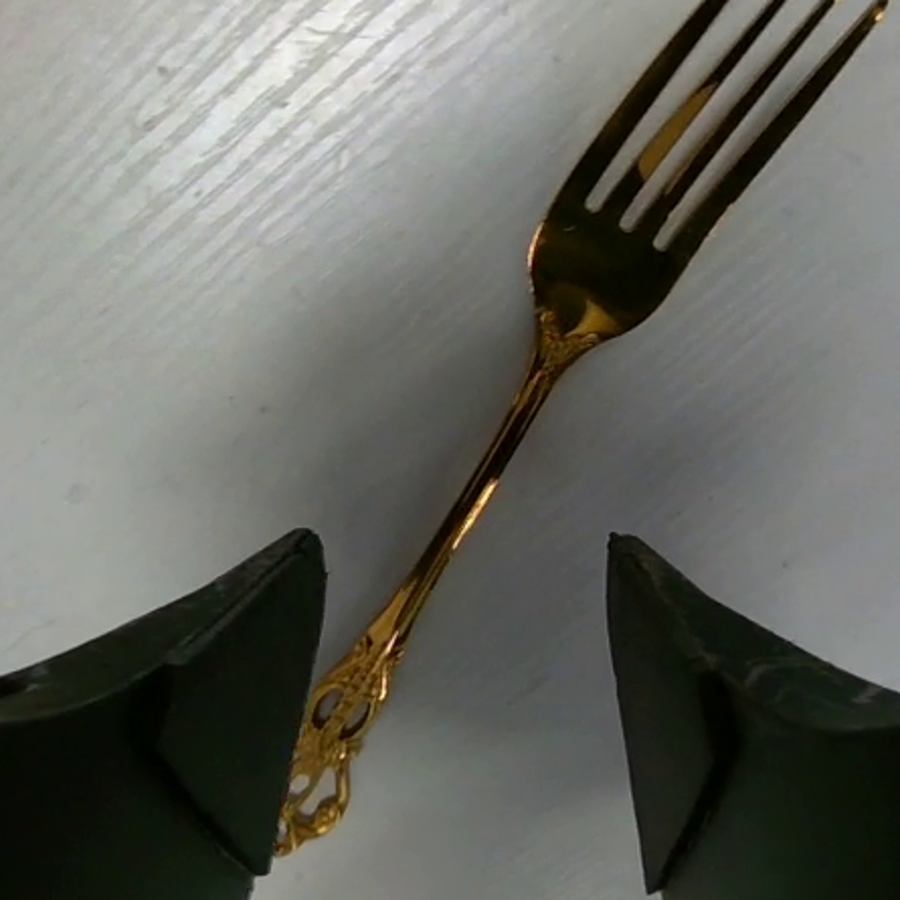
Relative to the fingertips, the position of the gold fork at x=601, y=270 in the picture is higher.
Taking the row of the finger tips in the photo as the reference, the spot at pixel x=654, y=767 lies below it.
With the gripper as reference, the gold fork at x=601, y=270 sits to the right.
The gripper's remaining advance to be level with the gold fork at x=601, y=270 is 1.4 in.
